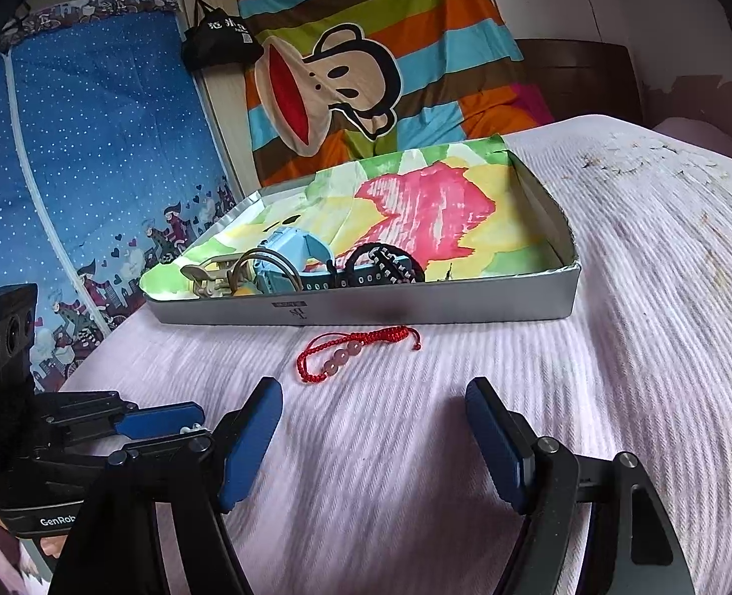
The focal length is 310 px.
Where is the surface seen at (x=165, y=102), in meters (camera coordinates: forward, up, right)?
(0.758, 0.696, -0.715)

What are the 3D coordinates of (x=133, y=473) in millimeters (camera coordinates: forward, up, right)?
(54, -46, -62)

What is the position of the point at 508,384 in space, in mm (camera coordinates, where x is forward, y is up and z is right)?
(118, -37, 61)

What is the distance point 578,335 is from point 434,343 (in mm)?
76

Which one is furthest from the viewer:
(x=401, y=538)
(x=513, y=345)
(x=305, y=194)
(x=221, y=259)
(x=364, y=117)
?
(x=364, y=117)

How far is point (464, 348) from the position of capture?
142 mm

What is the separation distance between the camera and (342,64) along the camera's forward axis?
45.00 inches

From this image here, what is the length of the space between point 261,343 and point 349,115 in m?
1.244

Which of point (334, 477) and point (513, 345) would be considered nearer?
point (334, 477)

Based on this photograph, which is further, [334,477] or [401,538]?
[334,477]

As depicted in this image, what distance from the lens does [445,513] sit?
0.280ft

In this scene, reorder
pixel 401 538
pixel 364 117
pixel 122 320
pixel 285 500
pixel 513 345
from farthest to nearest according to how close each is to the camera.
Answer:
pixel 364 117 > pixel 122 320 > pixel 513 345 > pixel 285 500 > pixel 401 538

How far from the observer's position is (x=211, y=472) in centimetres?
6.3

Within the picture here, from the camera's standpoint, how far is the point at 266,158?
1272mm

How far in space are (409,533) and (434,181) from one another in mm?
314

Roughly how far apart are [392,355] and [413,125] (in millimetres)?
1192

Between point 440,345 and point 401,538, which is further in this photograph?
point 440,345

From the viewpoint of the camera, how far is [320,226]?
0.318m

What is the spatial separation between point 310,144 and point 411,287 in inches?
48.26

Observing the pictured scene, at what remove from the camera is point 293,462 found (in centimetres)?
12.2

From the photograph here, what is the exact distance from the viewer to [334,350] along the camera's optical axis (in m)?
0.168

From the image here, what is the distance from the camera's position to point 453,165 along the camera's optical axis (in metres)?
0.312

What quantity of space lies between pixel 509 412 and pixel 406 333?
0.078m
